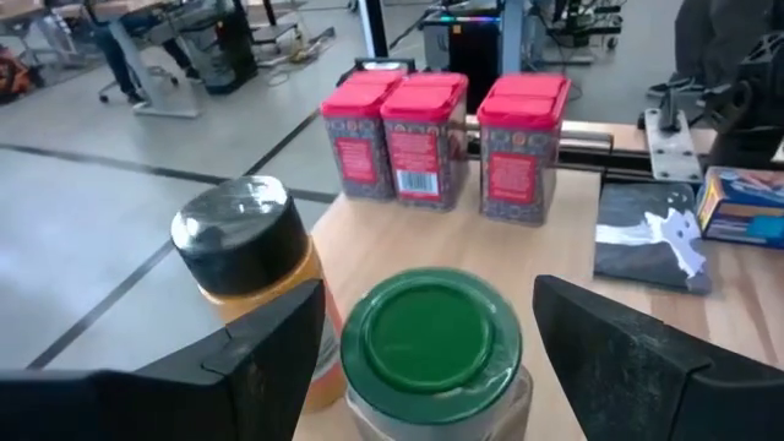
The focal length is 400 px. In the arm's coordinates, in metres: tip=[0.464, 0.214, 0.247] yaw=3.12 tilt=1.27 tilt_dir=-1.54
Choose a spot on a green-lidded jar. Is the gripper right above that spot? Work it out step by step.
Green-lidded jar: pixel (428, 337)
Spot straight below the gripper: (431, 292)
Gap right in the image ≈ -0.002 m
Gap up in the image ≈ -0.016 m
Image right, in the arm's axes = (cos(yaw), sin(yaw)) = (cos(3.12), sin(3.12)) = (-1.000, 0.022)
Image up, in the arm's axes = (-sin(yaw), cos(yaw)) = (-0.022, -1.000)
Move = gap right × image right + gap up × image up = -0.002 × (-1.000, 0.022) + (-0.016) × (-0.022, -1.000) = (0.002, 0.016) m
Target = tip + move = (0.464, 0.214) + (0.002, 0.016) = (0.466, 0.230) m
Distance to move = √(0.002² + 0.016²) = 0.016 m
Lined up (within 0.02 m)? 0.016 < 0.02, so yes
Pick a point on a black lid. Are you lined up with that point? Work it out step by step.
Black lid: pixel (245, 265)
Spot straight below the gripper: (431, 292)
Gap right in the image ≈ -0.063 m
Gap up in the image ≈ 0.025 m
Image right, in the arm's axes = (cos(yaw), sin(yaw)) = (cos(3.12), sin(3.12)) = (-1.000, 0.022)
Image up, in the arm's axes = (-sin(yaw), cos(yaw)) = (-0.022, -1.000)
Move = gap right × image right + gap up × image up = -0.063 × (-1.000, 0.022) + 0.025 × (-0.022, -1.000) = (0.062, -0.026) m
Target = tip + move = (0.464, 0.214) + (0.062, -0.026) = (0.526, 0.188) m
Distance to move = √(0.062² + (-0.026)²) = 0.067 m
Lined up (within 0.02 m)? 0.067 ≥ 0.02, so no
